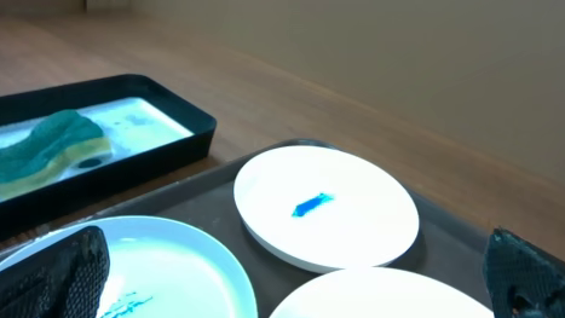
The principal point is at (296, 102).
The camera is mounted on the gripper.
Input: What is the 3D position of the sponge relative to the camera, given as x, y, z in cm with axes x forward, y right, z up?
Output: (34.5, -25.3, -6.0)
